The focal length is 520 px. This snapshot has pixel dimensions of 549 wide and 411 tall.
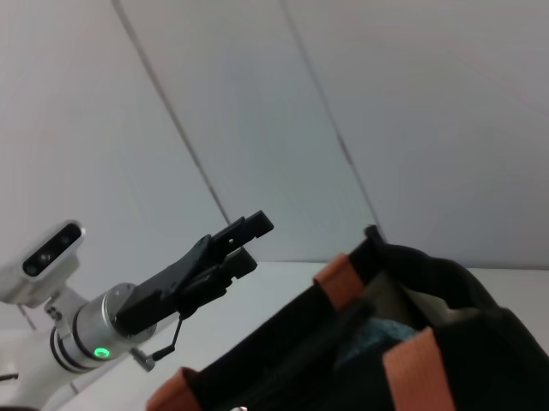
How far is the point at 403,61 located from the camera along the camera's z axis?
0.600 meters

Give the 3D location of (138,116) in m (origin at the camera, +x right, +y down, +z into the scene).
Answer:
(-0.270, -0.174, 0.995)

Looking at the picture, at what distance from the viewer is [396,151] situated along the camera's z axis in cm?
67.4

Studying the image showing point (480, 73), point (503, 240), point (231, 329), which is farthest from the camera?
point (231, 329)

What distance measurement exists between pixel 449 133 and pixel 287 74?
10.27 inches

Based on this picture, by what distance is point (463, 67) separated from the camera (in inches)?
21.62

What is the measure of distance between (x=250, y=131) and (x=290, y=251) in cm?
24.4

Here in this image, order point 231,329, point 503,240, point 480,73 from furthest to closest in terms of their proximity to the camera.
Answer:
point 231,329 → point 503,240 → point 480,73

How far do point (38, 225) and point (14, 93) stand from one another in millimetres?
225

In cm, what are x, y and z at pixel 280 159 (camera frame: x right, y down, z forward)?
(0.1, -7.9, 86.3)

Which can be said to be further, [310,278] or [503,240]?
[310,278]

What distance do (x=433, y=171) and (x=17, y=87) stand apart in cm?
69.3

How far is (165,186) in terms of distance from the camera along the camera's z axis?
1015 mm

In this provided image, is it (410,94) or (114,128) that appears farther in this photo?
(114,128)

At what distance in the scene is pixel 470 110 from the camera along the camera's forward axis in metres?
0.569

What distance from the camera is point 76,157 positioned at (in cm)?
92.8

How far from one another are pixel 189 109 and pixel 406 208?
0.477 m

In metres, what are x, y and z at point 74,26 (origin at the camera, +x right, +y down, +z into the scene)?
(-0.368, -0.324, 0.937)

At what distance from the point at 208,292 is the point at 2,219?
577mm

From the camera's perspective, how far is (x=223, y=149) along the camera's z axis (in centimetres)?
97.0

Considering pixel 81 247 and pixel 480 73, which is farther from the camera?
pixel 81 247

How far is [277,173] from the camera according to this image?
0.887m

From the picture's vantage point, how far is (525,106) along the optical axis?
52.2cm
